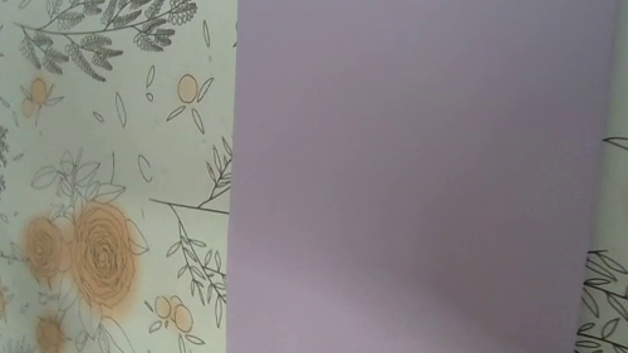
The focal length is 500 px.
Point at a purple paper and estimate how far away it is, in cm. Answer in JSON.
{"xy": [425, 58], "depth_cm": 11.9}
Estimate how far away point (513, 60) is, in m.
0.108
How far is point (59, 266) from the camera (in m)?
0.209
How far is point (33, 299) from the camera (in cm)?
22.2
